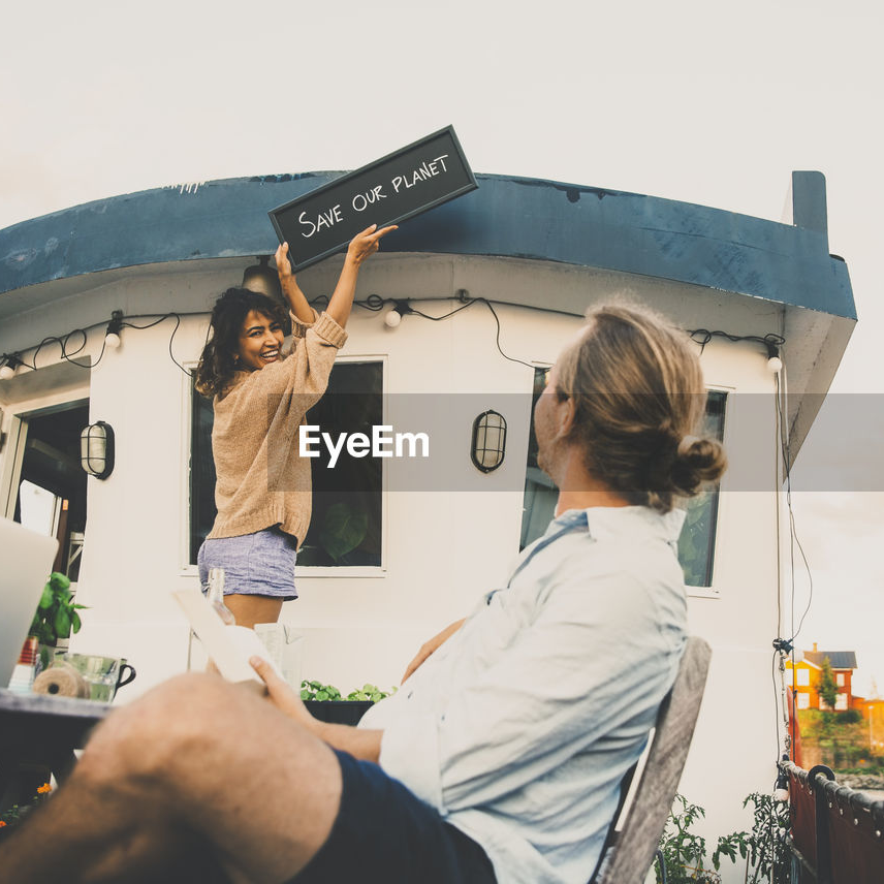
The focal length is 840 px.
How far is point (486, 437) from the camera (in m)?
4.344
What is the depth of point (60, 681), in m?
1.725
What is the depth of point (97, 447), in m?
4.781
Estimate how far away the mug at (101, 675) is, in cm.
189.3
